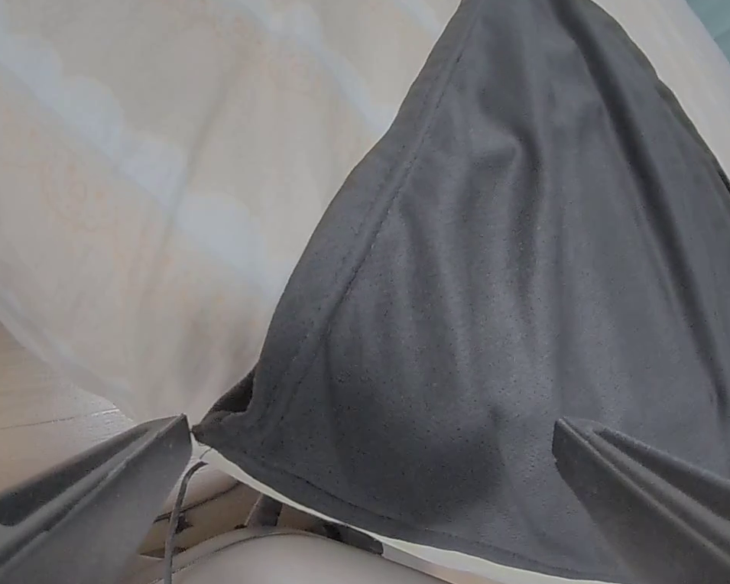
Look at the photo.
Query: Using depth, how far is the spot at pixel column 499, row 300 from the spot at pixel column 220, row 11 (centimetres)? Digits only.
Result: 14.3
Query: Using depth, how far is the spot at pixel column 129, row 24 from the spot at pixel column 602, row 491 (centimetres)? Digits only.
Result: 18.1
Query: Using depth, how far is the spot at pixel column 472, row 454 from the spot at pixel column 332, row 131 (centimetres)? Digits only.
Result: 11.6
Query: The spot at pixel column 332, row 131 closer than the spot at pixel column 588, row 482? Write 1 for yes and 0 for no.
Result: 0
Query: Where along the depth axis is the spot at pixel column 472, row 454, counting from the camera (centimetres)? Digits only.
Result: 12.4
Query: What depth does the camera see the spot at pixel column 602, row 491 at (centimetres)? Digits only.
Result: 7.1
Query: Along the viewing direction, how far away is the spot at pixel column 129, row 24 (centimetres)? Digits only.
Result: 9.9
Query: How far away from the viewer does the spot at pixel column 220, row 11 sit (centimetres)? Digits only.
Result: 11.4
